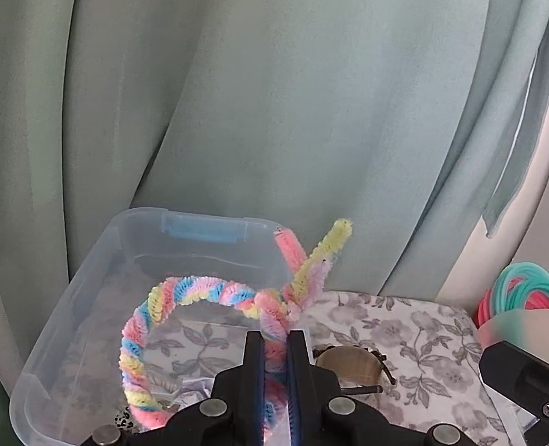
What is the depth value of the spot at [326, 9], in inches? Close to 11.3 inches.
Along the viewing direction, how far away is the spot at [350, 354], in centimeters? 34.9 centimeters from the camera.
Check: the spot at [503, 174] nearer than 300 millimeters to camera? No.
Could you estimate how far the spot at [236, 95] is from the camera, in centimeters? It's about 32.7 centimeters away.
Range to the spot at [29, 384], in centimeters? That's 16.9 centimeters.
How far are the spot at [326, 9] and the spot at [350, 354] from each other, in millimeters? Around 359 millimeters, point to point.
